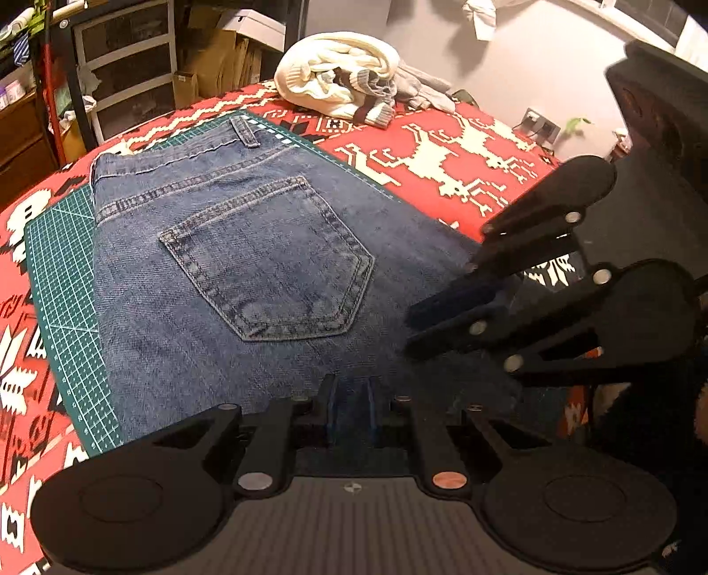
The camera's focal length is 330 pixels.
### Work out which of the jeans at 248,266 and the red patterned blanket at 443,164 is closer to the camera.
The jeans.

### Compute the depth of the point at 263,304 in camera coordinates. Answer in centimeters.
18.6 cm.

### Please report the distance between the lens and the point at 422,211. Answer in centimeters.
27.6 cm.

### Which of the two, the point at 265,212 or the point at 425,448, is further from the camera?
The point at 265,212.

### How far from the camera would you say the point at 108,239 is? Answer in centimeters.
17.4 cm.

### Report the depth value at the point at 460,346. Answer in centimeters.
16.1 cm.

